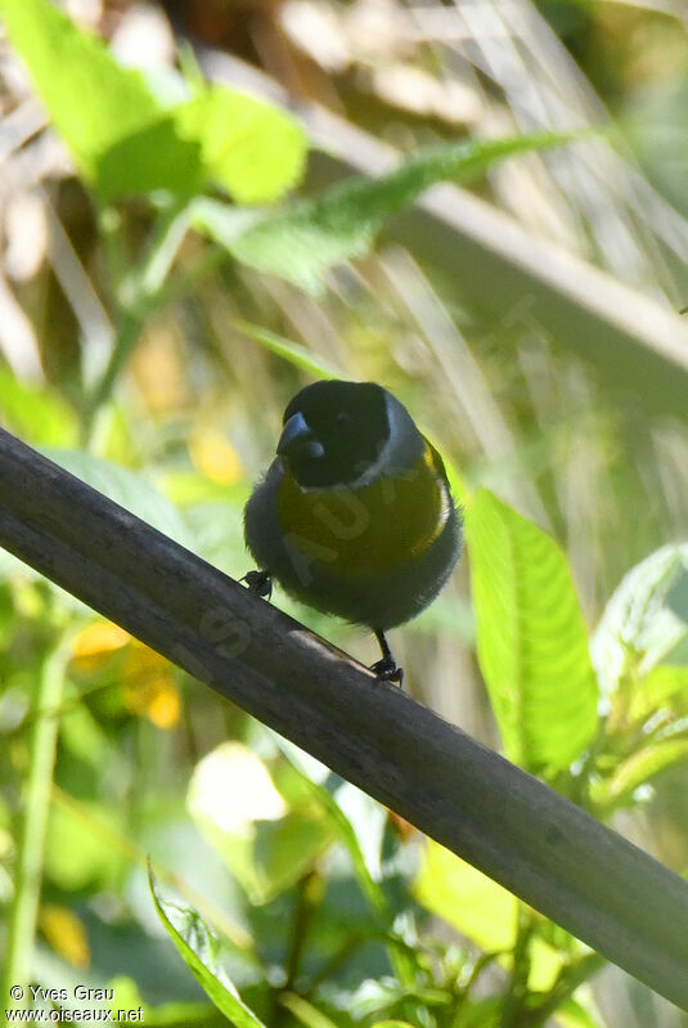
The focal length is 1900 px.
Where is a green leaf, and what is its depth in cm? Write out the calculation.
Pixel: (356, 210)
Edge pixels: (238, 259), (570, 135)
Size in the image = sqrt((570 - 238)**2 + (259 - 135)**2) = 354 px
Real size ~ 10.5 cm
Depth = focal length * real size / size in the image = 1900 * 10.5 / 354 = 56.4 cm
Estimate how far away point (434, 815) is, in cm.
41.1
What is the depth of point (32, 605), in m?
0.552
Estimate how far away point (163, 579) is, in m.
0.416
